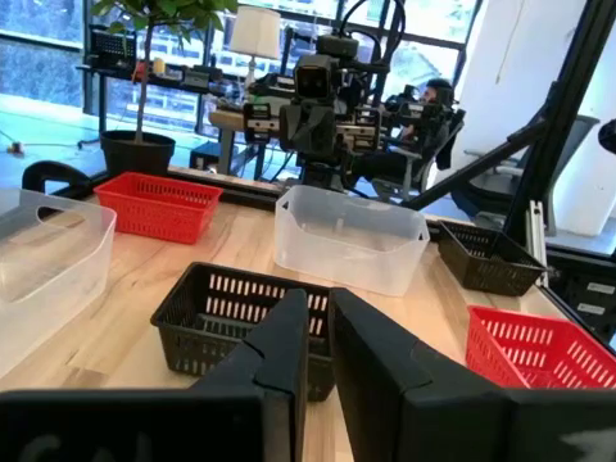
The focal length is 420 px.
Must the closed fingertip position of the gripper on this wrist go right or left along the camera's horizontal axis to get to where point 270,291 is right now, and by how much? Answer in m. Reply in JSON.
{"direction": "left", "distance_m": 0.040}

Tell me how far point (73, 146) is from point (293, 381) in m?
4.614

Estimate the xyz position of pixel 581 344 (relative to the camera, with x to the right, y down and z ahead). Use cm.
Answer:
(26.2, 10.9, 41.4)

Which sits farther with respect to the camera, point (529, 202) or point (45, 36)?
point (45, 36)

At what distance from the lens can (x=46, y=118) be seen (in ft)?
15.090

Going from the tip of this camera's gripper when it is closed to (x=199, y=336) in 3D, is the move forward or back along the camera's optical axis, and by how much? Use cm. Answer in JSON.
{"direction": "forward", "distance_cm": 19.6}

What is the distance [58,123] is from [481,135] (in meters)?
4.541

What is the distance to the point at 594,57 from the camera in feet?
2.174

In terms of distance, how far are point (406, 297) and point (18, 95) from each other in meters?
5.498

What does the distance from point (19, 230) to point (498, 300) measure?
24.97 inches

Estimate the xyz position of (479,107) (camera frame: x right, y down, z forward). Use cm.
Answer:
(159.4, -115.8, 400.7)

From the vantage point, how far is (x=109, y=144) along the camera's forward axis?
0.631 meters

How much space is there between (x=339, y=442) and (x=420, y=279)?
34.3 centimetres

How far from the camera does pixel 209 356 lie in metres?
0.316

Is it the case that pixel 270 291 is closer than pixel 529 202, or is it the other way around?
pixel 270 291

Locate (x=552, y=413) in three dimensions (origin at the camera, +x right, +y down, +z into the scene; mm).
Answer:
(21, 16, 37)

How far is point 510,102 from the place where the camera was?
398.4 cm

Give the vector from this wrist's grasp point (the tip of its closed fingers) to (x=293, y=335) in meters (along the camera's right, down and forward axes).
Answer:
(-0.005, -0.001, -0.033)

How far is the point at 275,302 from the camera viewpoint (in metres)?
0.405

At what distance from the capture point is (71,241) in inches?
19.58

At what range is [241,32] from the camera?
6.889 ft

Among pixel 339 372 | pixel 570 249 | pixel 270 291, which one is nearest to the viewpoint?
pixel 339 372

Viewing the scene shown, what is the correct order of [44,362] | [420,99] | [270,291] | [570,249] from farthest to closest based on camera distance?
[420,99] > [570,249] > [270,291] > [44,362]

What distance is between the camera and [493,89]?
13.014 feet

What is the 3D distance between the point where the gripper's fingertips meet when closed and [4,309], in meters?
0.283

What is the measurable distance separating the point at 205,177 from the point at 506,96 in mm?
3924
